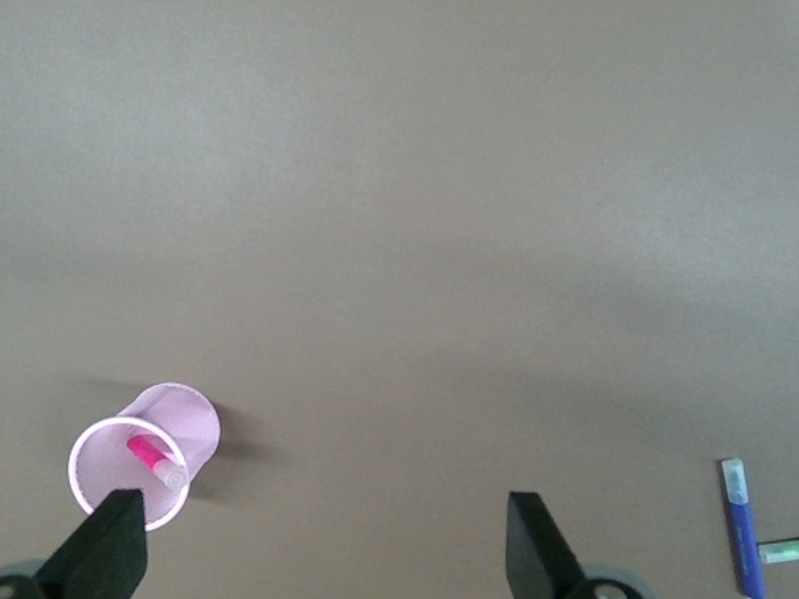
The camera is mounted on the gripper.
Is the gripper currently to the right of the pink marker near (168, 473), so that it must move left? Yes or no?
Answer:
yes
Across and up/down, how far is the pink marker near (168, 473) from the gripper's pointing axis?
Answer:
left by 0.129 m, then down by 0.086 m
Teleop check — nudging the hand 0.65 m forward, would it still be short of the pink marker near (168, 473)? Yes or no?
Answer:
no
